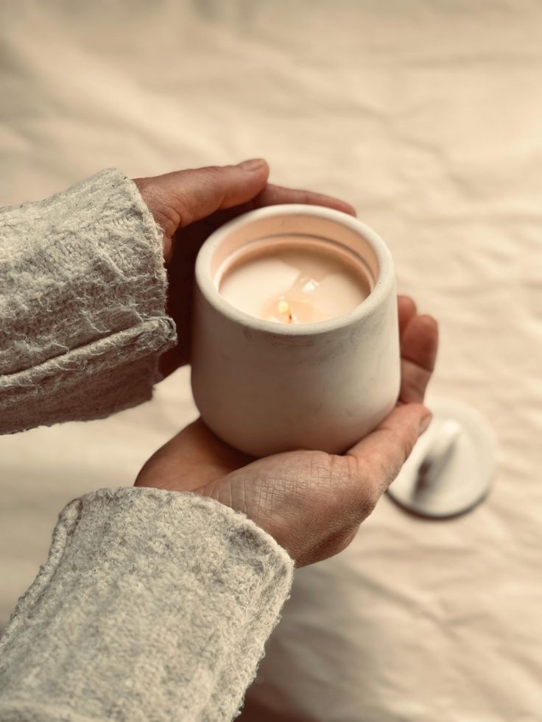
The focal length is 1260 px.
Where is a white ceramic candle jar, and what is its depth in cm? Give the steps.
Position in the image: (289, 333)
Endpoints: (291, 447), (297, 204)
Size in pixels = √((297 - 291)² + (447 - 204)²) = 243 px
Actual size ≈ 10.0 cm
Distance from the camera = focal length · actual size / size in pixels = 1260 · 10.0 / 243 = 51.9 cm
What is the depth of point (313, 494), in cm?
50.7
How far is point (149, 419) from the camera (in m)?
0.69
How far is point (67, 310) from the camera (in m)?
0.51
